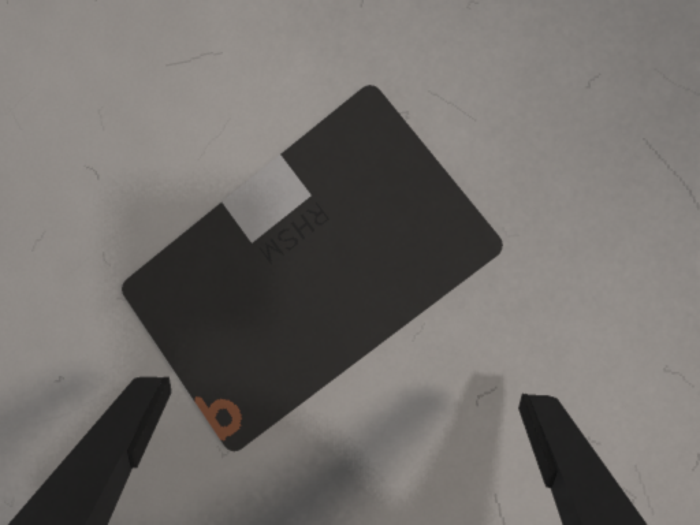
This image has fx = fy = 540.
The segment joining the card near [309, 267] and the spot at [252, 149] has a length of 35 millimetres.
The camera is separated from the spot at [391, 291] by 133 millimetres.
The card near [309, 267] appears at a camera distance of 136 millimetres.
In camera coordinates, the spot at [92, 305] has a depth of 146 millimetres.
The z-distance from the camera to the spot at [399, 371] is 132 millimetres.
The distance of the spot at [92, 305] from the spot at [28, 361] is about 24 millimetres.
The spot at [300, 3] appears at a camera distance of 142 millimetres.
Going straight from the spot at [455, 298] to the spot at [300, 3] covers 87 millimetres.
